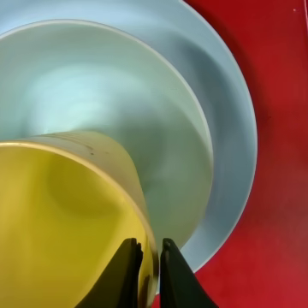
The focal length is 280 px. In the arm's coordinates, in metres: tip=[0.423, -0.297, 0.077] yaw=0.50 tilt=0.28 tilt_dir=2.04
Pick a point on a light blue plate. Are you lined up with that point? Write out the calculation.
Light blue plate: at (227, 128)
Spot straight below the gripper: (149, 188)
Gap right in the picture: about 0.043 m
Gap up in the picture: about 0.038 m
Picture right, in the arm's axes = (cos(yaw), sin(yaw)) = (cos(0.50), sin(0.50)) = (0.878, 0.479)
Picture up, in the arm's axes = (-sin(yaw), cos(yaw)) = (-0.479, 0.878)
Move = gap right * picture right + gap up * picture up = 0.043 * (0.878, 0.479) + 0.038 * (-0.479, 0.878) = (0.020, 0.054) m
Target = tip + move = (0.423, -0.297) + (0.020, 0.054) = (0.443, -0.243) m
Distance to move = sqrt(0.020^2 + 0.054^2) = 0.058 m
Lined up (within 0.02 m)? 0.058 >= 0.02, so no
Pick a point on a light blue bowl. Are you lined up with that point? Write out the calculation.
Light blue bowl: at (90, 102)
Spot straight below the gripper: (149, 188)
Gap right in the picture: about -0.034 m
Gap up in the picture: about 0.052 m
Picture right, in the arm's axes = (cos(yaw), sin(yaw)) = (cos(0.50), sin(0.50)) = (0.878, 0.479)
Picture up, in the arm's axes = (-sin(yaw), cos(yaw)) = (-0.479, 0.878)
Move = gap right * picture right + gap up * picture up = -0.034 * (0.878, 0.479) + 0.052 * (-0.479, 0.878) = (-0.055, 0.029) m
Target = tip + move = (0.423, -0.297) + (-0.055, 0.029) = (0.368, -0.268) m
Distance to move = sqrt((-0.055)^2 + 0.029^2) = 0.062 m
Lined up (within 0.02 m)? 0.062 >= 0.02, so no
